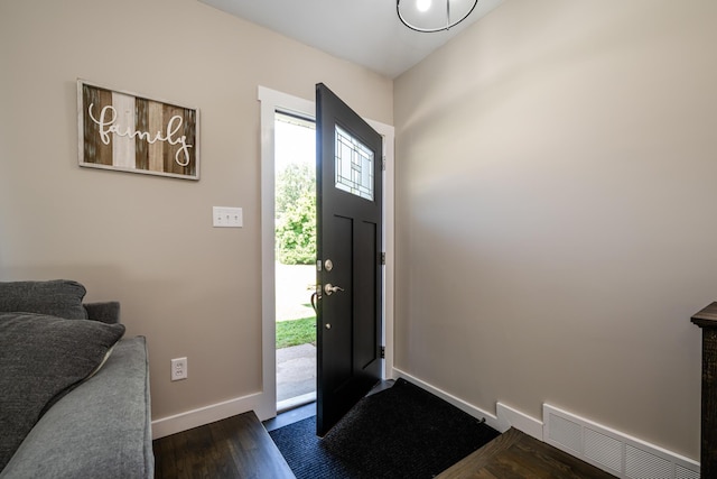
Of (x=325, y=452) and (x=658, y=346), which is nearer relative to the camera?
(x=658, y=346)

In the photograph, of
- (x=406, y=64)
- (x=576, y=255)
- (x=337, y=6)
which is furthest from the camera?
(x=406, y=64)

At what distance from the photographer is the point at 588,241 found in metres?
1.43

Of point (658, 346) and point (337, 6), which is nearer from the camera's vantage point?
point (658, 346)

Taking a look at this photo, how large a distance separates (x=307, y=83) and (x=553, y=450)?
2.55m

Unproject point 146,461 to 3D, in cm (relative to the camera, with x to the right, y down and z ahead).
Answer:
(-42, 44, 61)

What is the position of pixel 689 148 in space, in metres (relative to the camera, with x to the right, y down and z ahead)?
(1.27, -0.35, 1.18)

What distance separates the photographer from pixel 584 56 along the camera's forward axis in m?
1.44

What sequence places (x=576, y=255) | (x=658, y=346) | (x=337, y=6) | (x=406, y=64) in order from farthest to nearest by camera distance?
(x=406, y=64), (x=337, y=6), (x=576, y=255), (x=658, y=346)

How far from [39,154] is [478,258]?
2.30 meters

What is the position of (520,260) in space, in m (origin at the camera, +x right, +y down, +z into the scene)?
(0.89, 0.12, 1.69)

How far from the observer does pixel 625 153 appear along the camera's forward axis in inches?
52.0

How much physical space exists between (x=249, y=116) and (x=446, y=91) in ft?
4.30

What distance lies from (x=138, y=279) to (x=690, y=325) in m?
2.46

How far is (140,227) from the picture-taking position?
160 cm

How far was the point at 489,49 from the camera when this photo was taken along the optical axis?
1.83 m

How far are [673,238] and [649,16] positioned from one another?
0.92 metres

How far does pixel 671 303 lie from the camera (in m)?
1.22

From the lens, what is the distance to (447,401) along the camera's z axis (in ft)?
6.76

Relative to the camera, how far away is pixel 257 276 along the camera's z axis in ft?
6.30

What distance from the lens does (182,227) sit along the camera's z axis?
1.70 m

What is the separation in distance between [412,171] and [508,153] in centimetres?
74
